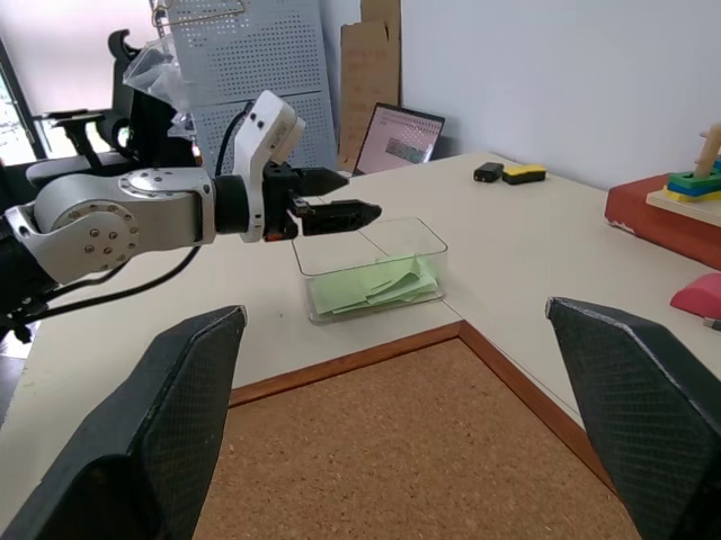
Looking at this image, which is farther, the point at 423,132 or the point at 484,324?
the point at 423,132

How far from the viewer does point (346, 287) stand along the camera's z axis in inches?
17.07

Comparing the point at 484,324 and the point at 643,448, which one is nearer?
the point at 643,448

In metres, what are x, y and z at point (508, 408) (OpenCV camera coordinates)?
(0.110, 0.098, 0.315)

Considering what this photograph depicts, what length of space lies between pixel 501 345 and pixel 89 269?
0.317m

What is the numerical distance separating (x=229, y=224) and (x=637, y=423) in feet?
1.073

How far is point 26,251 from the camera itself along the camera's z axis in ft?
0.878

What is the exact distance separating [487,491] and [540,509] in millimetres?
29

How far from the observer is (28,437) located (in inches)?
13.27

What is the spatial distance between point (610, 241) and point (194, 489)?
59.6 cm

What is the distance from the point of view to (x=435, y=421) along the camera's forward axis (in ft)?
1.022

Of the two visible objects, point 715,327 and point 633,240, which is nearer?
point 715,327

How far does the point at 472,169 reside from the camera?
83.6 cm

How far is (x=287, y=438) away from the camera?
1.016 feet

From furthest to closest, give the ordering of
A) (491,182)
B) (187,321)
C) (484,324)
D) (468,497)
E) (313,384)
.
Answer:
(491,182) → (484,324) → (313,384) → (468,497) → (187,321)

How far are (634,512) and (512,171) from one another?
2.469 ft

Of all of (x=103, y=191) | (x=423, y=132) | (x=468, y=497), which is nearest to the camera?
(x=468, y=497)

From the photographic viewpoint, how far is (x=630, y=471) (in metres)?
0.072

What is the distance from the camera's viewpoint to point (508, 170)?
0.762m

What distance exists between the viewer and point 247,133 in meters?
0.339

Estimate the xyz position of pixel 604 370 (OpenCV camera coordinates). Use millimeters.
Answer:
(46, 18, 80)

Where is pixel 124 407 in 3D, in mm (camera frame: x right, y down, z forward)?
(-32, 19, 62)
